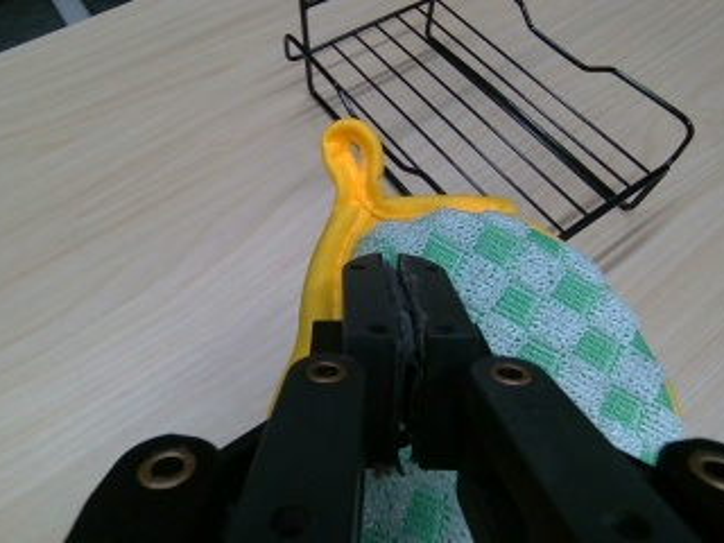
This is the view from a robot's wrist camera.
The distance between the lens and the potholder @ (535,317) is 13.1cm.
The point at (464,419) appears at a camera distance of 8.0cm.
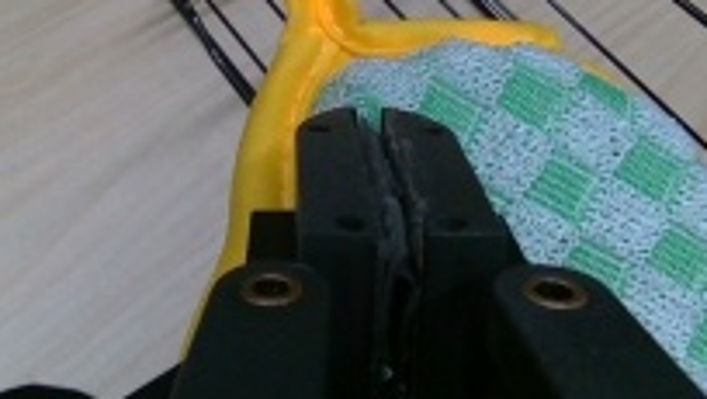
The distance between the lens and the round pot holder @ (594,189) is 13.7cm.
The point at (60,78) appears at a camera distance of 28.5cm.
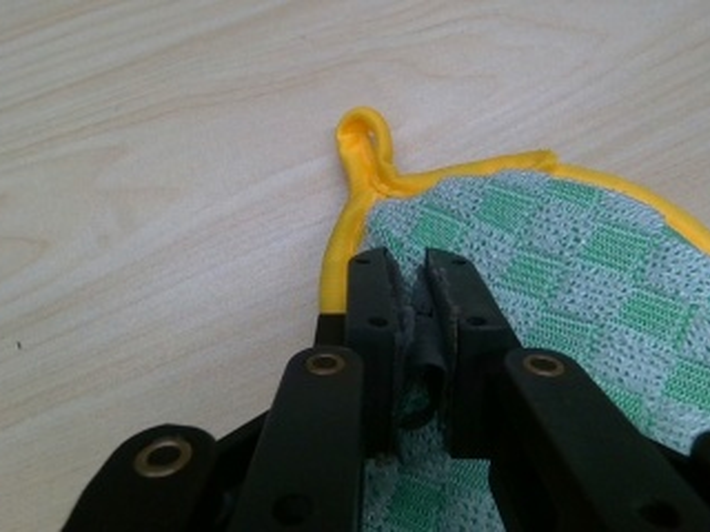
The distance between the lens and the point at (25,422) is 13.5cm.
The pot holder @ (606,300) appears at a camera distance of 9.5cm.
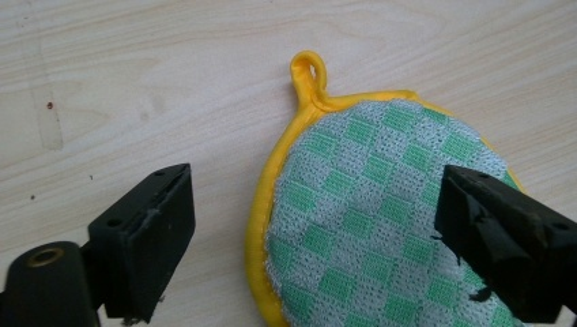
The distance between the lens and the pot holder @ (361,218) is 11.2cm.
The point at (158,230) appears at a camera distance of 7.2cm.
